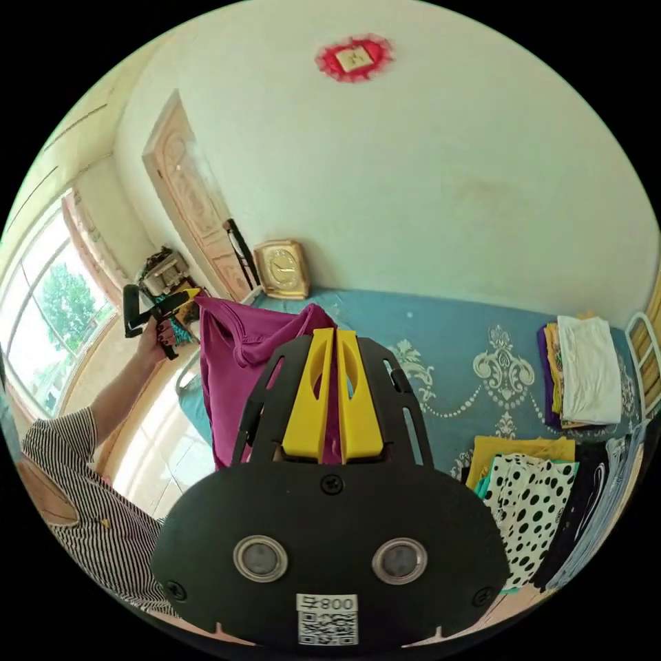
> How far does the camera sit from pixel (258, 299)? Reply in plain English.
I'd estimate 1.309 metres.
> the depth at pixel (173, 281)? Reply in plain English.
I'd say 1.778 metres.
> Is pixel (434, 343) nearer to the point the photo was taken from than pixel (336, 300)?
Yes
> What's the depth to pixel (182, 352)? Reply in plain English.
I'd say 2.378 metres.
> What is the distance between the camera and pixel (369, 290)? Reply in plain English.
Pixel (369, 290) sits about 1.065 metres away.
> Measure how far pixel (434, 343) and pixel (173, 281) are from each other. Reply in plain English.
About 2.606 metres, straight-line.
